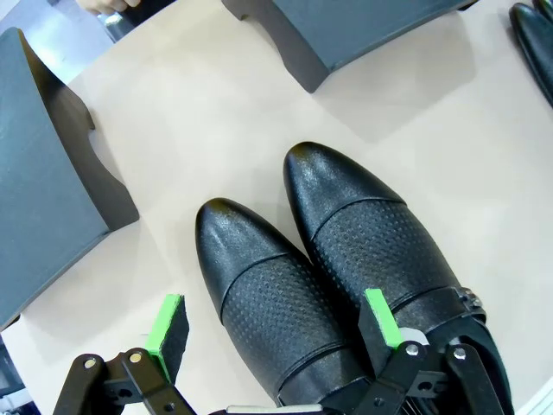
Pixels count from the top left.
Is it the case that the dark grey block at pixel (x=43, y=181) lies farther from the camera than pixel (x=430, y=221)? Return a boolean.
False
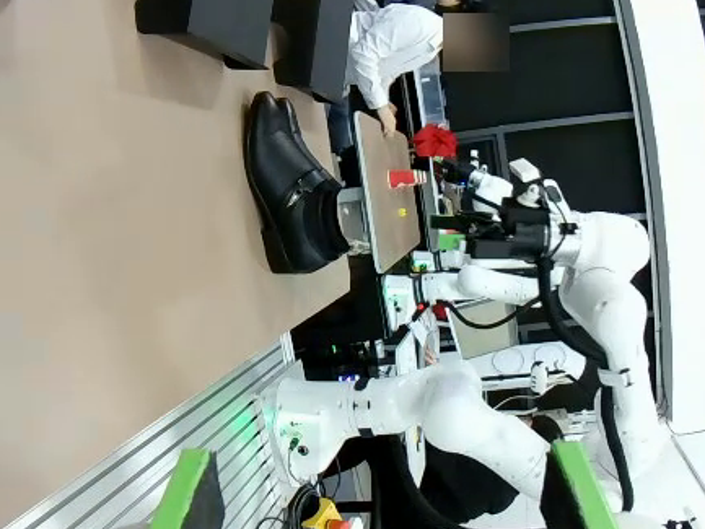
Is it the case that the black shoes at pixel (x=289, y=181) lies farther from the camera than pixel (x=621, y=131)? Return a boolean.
False
